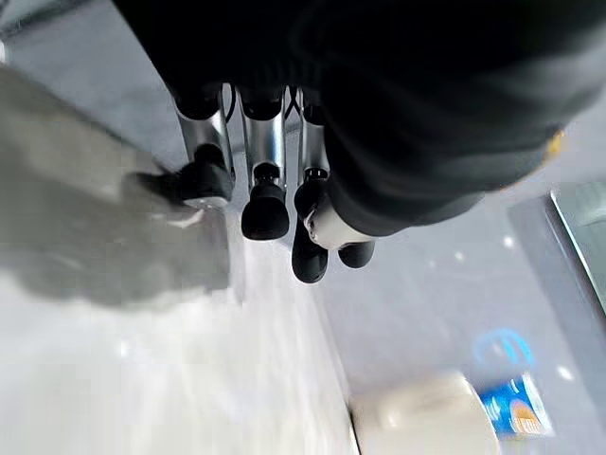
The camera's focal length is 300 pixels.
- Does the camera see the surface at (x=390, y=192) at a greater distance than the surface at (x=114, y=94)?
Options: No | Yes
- No
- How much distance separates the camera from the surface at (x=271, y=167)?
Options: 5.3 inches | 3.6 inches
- 5.3 inches
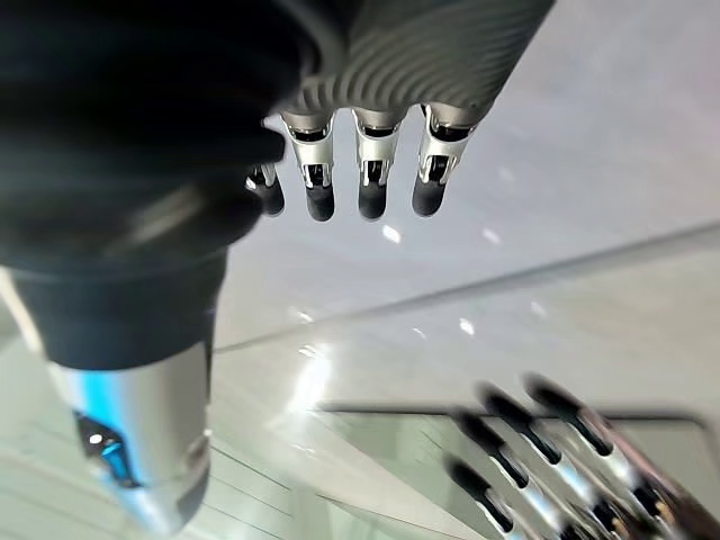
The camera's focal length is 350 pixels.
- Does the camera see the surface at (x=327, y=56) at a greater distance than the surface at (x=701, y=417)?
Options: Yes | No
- No
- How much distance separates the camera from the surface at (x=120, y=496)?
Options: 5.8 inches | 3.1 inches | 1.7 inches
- 3.1 inches
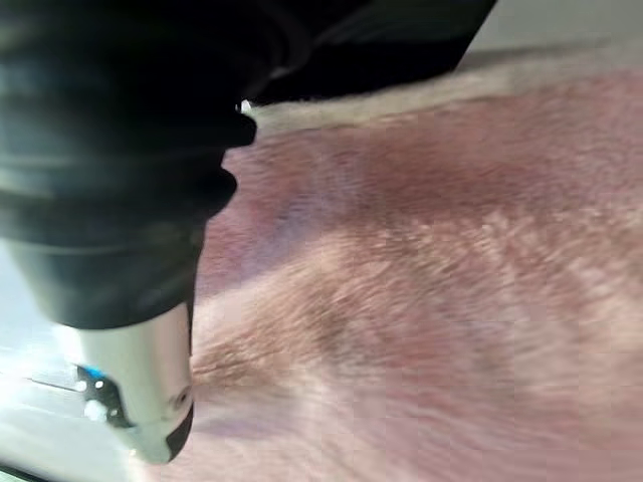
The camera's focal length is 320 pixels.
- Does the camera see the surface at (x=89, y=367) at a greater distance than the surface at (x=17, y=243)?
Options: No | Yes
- Yes
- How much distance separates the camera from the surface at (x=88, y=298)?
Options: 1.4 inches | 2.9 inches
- 2.9 inches
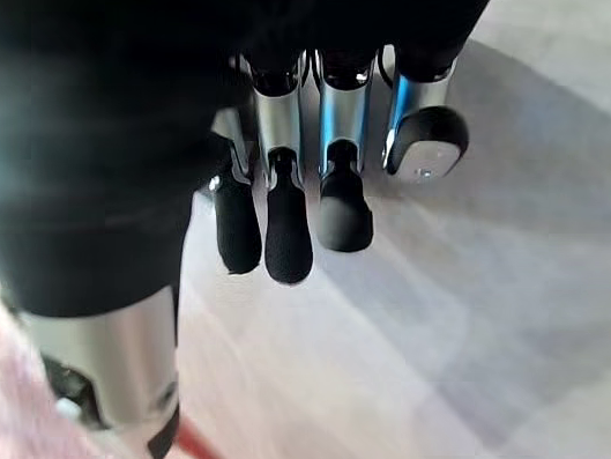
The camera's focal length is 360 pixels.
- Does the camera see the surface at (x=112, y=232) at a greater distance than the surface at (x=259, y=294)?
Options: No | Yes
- No
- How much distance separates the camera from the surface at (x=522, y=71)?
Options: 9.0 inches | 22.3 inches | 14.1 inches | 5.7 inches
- 5.7 inches
